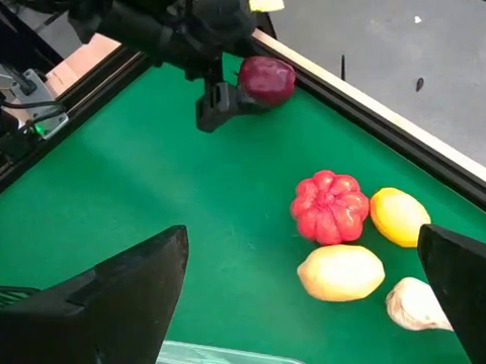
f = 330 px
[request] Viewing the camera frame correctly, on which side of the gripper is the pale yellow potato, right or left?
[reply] Right.
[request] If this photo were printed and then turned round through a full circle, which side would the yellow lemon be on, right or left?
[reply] Right.
